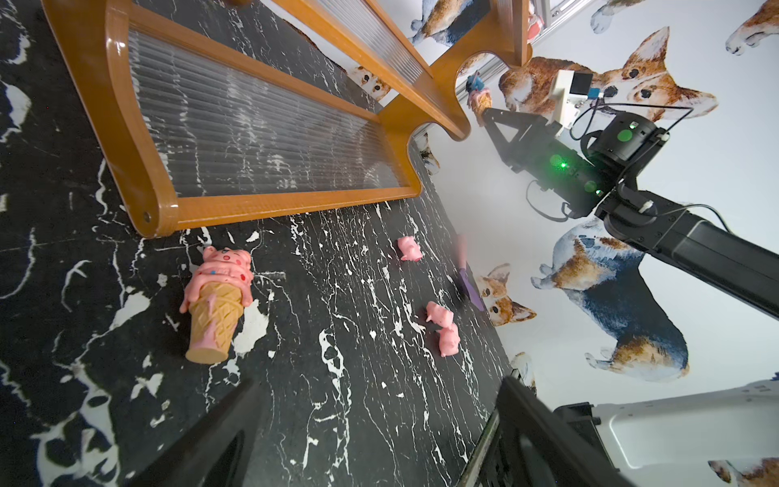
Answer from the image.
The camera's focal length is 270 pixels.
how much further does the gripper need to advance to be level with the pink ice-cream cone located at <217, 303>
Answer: Close to 2.7in.
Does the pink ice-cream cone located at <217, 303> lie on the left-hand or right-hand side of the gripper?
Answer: Left!
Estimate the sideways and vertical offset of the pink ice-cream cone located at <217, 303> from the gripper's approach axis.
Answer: Move 3.9in to the left and 0.8in down.
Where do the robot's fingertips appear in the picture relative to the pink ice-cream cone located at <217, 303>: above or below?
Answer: The robot's fingertips appear below the pink ice-cream cone located at <217, 303> in the picture.
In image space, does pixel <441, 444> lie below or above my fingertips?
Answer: Pixel <441, 444> appears below the fingertips in the photo.
